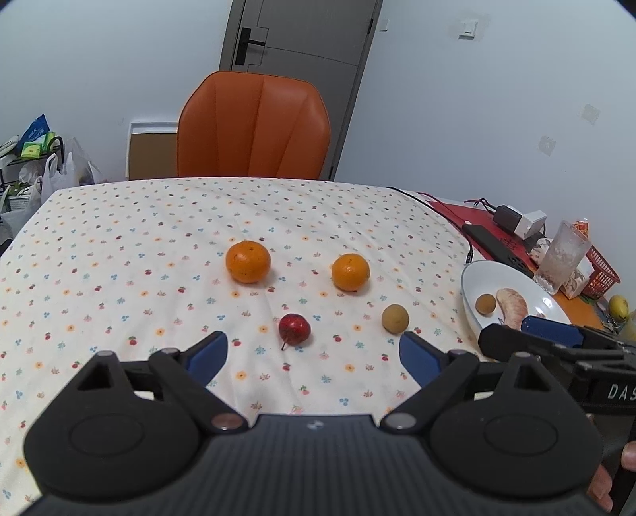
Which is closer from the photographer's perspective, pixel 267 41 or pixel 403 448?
pixel 403 448

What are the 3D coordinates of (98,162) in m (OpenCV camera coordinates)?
(-1.362, -0.649, 1.414)

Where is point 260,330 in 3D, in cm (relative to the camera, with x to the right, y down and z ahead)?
(-4.5, 5.6, 24.5)

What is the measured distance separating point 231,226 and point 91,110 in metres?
1.725

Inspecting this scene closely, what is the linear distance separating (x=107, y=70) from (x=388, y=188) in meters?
1.727

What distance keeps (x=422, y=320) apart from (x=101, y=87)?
6.364ft

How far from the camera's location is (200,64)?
1316 mm

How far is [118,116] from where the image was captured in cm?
131.1

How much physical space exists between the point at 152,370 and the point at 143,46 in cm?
186.5

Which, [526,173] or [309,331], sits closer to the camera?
[309,331]

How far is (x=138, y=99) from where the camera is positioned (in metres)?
1.301

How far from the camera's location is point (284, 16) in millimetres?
1252

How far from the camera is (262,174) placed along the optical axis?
962 millimetres

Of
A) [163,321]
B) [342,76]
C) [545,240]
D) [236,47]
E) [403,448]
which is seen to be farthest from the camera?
[342,76]

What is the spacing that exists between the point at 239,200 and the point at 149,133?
1.411m

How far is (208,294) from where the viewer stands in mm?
264

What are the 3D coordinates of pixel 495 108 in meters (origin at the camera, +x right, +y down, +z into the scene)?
(0.668, -0.576, 0.820)

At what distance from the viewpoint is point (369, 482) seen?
0.042m

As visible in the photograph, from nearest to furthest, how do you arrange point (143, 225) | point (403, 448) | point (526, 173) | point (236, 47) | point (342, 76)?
point (403, 448) < point (143, 225) < point (526, 173) < point (236, 47) < point (342, 76)

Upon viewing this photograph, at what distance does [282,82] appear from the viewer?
85.4cm

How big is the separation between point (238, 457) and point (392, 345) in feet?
0.778

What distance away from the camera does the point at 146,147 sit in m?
1.402

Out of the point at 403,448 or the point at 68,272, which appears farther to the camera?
the point at 68,272
